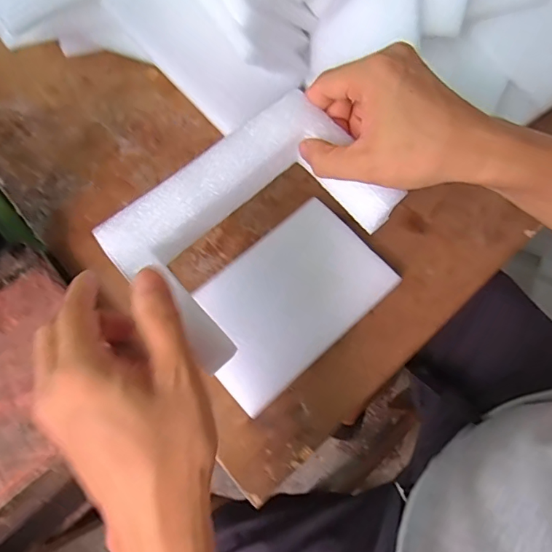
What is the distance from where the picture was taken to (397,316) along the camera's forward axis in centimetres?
41.5

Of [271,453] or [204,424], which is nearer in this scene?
[204,424]

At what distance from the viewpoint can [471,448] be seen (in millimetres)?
383

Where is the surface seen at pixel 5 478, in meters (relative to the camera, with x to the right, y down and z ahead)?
(-0.200, 0.150, 0.346)

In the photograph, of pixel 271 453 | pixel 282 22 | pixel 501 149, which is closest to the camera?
pixel 501 149

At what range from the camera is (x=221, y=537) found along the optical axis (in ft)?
1.617

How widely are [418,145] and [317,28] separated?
25.9 centimetres

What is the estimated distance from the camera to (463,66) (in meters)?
0.454

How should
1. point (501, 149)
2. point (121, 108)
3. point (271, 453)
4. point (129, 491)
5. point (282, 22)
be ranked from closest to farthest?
point (129, 491), point (501, 149), point (271, 453), point (282, 22), point (121, 108)

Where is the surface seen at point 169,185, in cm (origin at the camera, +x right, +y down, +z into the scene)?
(-6.9, -5.8, 30.1)

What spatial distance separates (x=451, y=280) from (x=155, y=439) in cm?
30.7

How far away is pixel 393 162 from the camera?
0.287m

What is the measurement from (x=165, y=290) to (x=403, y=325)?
24.0cm

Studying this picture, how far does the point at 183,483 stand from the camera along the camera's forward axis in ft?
0.708

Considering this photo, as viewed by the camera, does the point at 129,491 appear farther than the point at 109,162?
No

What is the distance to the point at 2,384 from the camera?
368 mm

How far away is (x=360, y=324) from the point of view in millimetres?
411

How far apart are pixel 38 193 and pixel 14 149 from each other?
2.32 inches

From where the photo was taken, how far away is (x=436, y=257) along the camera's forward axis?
0.432 m

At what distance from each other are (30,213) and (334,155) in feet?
1.011

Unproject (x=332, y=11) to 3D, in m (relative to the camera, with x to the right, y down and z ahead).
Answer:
(0.055, -0.258, 0.455)

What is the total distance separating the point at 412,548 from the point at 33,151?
1.629 feet

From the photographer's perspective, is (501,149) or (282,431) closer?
(501,149)
